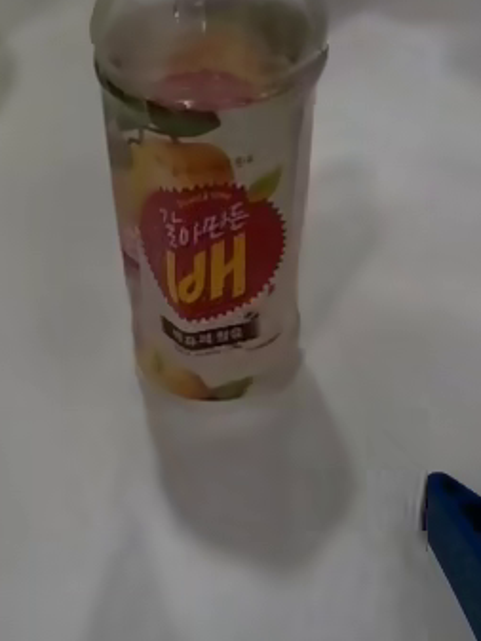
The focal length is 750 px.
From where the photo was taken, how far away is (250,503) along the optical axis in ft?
0.896

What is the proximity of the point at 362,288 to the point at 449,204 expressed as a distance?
3.04 inches

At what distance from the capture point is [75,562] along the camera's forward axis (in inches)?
10.08

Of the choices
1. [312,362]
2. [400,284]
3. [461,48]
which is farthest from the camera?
[461,48]

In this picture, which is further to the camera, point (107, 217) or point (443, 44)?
point (443, 44)

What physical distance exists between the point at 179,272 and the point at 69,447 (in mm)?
92

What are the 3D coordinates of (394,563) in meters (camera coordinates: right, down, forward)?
(0.050, 0.081, 0.260)

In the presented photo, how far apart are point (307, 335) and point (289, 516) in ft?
0.280

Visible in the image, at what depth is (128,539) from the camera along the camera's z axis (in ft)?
0.862

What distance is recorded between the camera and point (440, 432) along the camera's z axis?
0.295 metres

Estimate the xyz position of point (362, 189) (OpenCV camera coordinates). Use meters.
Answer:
(0.062, -0.069, 0.396)

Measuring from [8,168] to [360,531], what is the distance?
272mm

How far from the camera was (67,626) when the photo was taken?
0.242 metres

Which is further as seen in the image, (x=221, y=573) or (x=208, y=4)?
(x=221, y=573)

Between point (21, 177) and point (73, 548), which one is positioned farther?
point (21, 177)

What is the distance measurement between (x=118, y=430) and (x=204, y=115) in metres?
0.142

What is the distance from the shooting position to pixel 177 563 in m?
0.257

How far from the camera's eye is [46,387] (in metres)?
0.306

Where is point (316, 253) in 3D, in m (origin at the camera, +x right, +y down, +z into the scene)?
(0.035, -0.032, 0.362)

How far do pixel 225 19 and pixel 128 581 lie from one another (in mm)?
180

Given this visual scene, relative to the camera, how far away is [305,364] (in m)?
0.316

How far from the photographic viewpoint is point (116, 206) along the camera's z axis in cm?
24.4

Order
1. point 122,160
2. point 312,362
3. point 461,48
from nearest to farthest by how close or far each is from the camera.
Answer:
point 122,160 < point 312,362 < point 461,48
